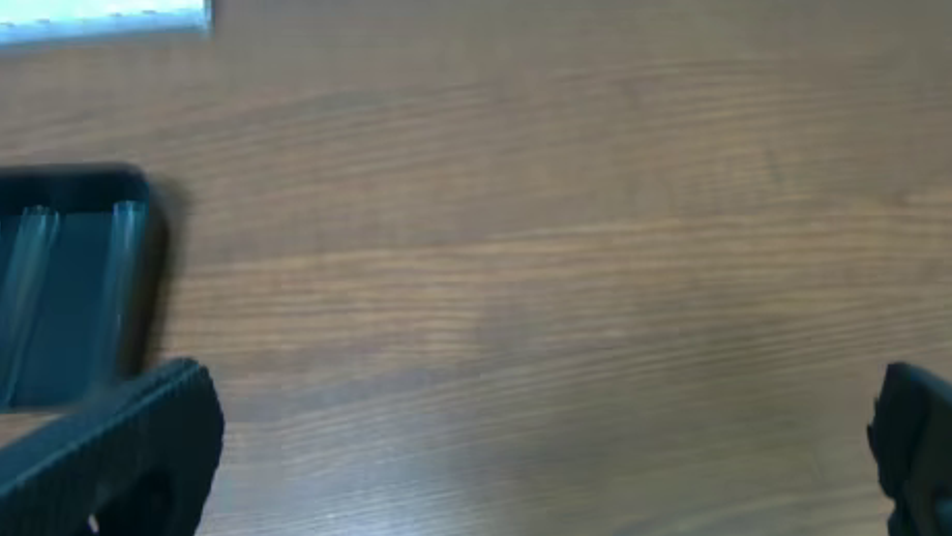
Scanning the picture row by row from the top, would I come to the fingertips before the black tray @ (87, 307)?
No.
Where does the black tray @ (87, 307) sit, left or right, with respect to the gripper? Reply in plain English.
Aligning the TCP with the black tray @ (87, 307) requires a shift to the left.
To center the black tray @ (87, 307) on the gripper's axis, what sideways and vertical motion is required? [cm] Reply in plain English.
To line the gripper up with the black tray @ (87, 307) in its own frame, it should move 22.8 cm left and 13.1 cm down.
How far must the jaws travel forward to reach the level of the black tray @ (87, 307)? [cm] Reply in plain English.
Moving straight along its axis, the tool tip reaches the level of the black tray @ (87, 307) after 18.8 cm.
